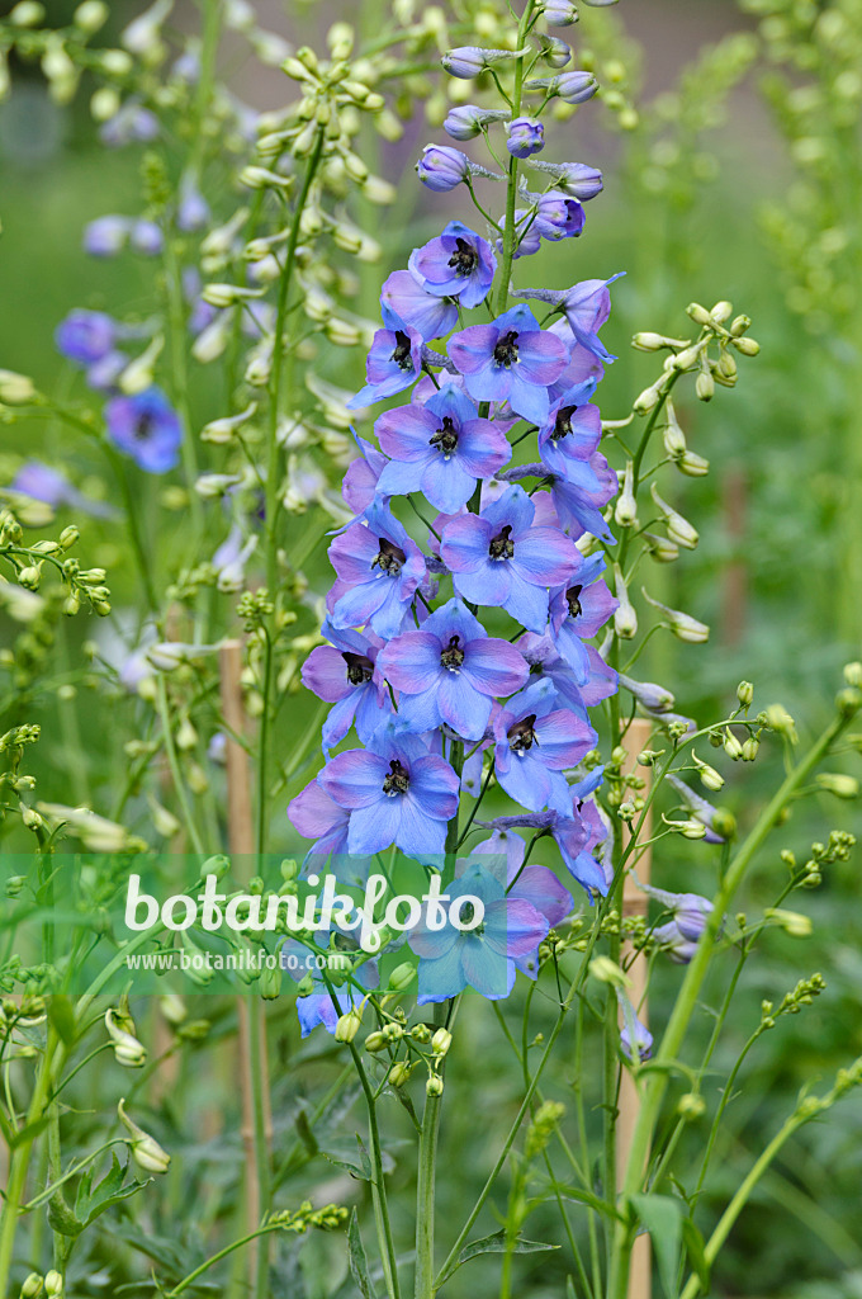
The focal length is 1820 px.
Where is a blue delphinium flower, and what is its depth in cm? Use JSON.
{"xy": [450, 671], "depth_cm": 65.4}
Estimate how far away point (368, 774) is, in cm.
66.0
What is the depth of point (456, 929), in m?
0.663
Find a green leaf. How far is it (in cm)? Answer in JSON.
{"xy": [501, 1246], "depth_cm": 67.2}
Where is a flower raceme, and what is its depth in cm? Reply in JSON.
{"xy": [476, 579], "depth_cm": 65.3}
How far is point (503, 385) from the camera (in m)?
0.660
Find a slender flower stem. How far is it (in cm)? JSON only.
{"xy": [273, 475], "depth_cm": 82.3}
